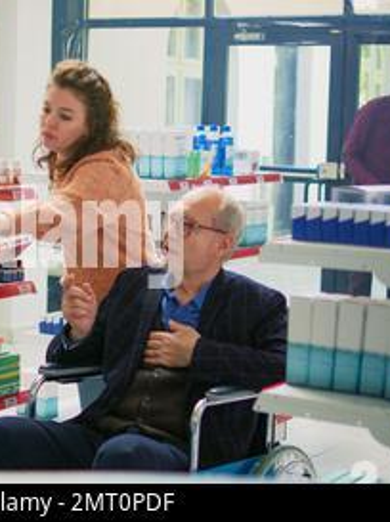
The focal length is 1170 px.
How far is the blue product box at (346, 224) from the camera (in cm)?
300.0
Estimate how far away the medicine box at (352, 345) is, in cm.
303.7
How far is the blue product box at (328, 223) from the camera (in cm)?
302.9
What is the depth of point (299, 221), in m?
3.090
